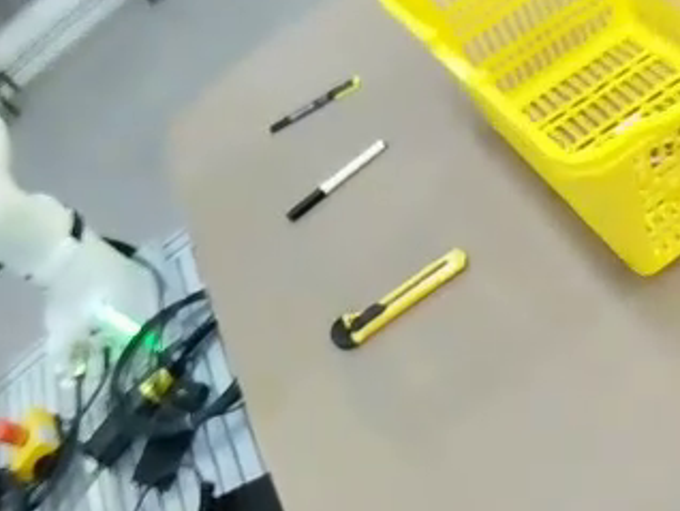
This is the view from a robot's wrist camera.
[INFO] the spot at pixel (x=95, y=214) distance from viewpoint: 10 ft
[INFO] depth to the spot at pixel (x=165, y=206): 9 ft
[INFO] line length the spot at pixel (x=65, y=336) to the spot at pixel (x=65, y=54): 12 ft
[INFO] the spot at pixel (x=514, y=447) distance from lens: 2 ft
